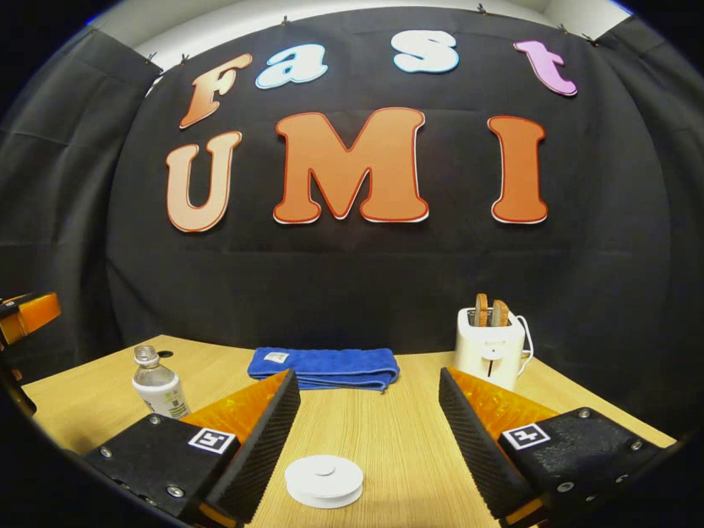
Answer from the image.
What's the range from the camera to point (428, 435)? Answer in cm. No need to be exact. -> approximately 34 centimeters
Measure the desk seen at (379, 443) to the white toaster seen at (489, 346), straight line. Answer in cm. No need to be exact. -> approximately 26 centimeters
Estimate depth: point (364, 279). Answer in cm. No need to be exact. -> approximately 68 centimeters
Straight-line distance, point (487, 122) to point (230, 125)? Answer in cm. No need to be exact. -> approximately 72 centimeters
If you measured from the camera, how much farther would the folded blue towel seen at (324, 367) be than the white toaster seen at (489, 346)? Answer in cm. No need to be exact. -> approximately 17 centimeters
